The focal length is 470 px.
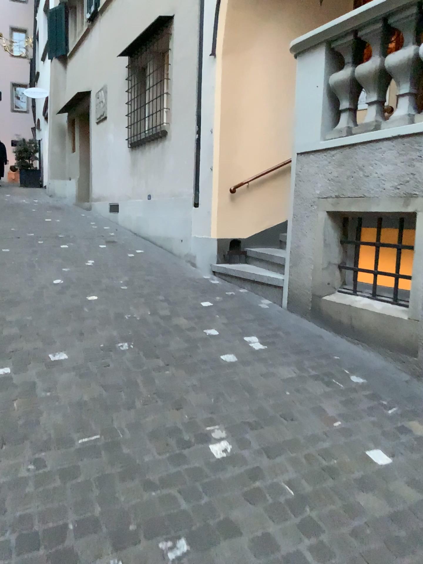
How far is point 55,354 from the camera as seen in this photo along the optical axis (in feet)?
9.88

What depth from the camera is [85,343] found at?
3209 millimetres

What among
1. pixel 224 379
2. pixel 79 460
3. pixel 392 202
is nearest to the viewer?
pixel 79 460

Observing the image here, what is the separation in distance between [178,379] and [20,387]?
0.89m

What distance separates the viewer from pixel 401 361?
317 cm

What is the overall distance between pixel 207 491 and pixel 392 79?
2856 mm

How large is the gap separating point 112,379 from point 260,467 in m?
1.09

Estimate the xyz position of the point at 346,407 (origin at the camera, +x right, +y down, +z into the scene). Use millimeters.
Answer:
(749, 730, 2584)

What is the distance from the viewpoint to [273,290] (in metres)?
4.64

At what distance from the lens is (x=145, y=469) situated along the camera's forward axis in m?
1.97

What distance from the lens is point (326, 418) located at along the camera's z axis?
246 cm

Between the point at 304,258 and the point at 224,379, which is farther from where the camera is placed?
the point at 304,258

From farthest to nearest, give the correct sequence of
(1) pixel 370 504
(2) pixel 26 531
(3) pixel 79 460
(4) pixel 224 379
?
(4) pixel 224 379, (3) pixel 79 460, (1) pixel 370 504, (2) pixel 26 531

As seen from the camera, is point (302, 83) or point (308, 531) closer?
point (308, 531)

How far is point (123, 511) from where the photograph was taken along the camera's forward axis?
1.73 m

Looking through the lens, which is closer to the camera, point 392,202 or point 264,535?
point 264,535

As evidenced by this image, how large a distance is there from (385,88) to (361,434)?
2.33 meters

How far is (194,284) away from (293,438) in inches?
104

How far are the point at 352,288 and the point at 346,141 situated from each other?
1.17 metres

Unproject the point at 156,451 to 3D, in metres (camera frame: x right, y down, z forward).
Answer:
(-0.24, 0.79, 2.09)

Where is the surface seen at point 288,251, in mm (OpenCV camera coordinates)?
(697, -220, 4172)

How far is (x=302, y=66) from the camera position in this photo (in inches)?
156

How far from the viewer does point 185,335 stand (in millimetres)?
3486
